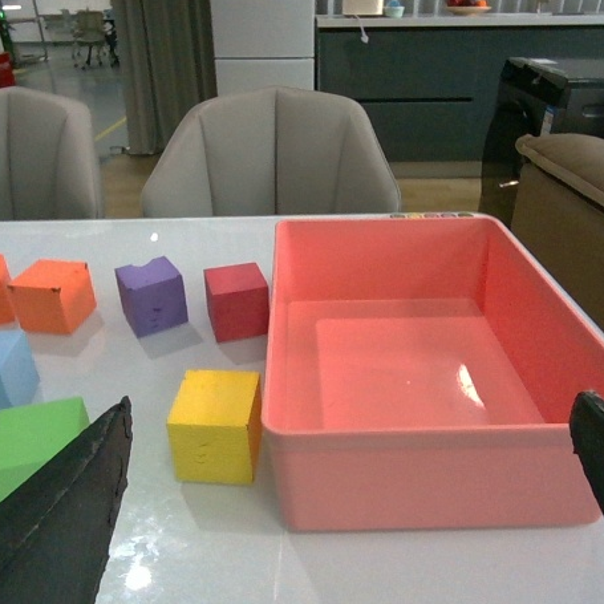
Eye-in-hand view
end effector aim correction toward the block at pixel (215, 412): left 6.0 cm; down 19.8 cm
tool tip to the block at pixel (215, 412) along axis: 21.3 cm
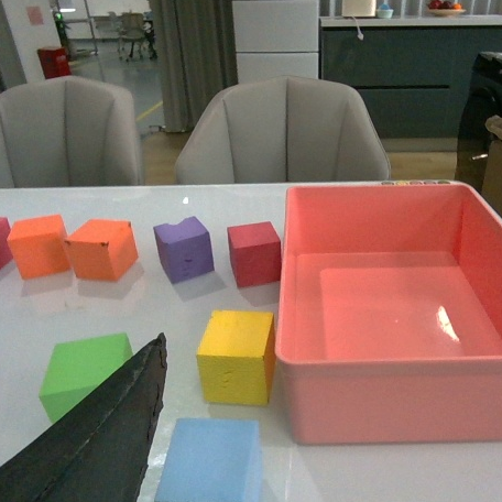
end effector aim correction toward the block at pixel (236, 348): left 5.9 cm; down 19.8 cm
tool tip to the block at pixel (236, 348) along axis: 21.0 cm
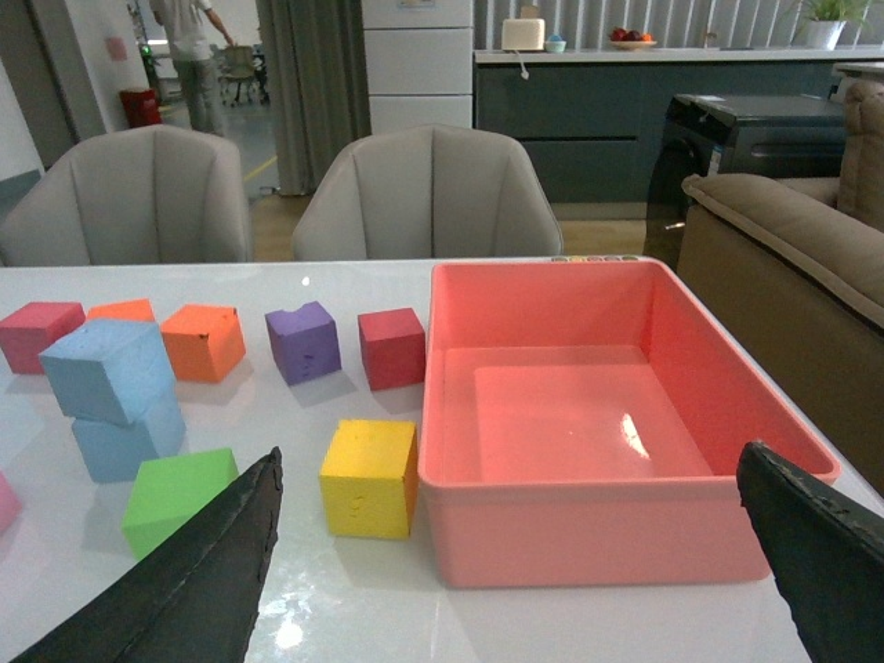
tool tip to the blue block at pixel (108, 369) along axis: 25.6 cm
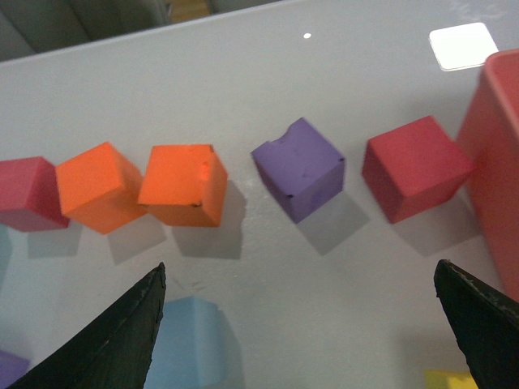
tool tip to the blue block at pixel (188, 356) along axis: 6.0 cm
